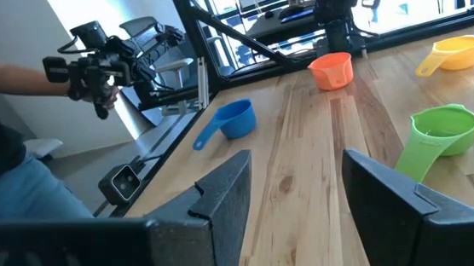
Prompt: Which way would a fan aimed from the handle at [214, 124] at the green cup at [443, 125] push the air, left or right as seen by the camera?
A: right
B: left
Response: A

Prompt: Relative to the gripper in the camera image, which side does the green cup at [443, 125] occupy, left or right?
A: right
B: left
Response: A

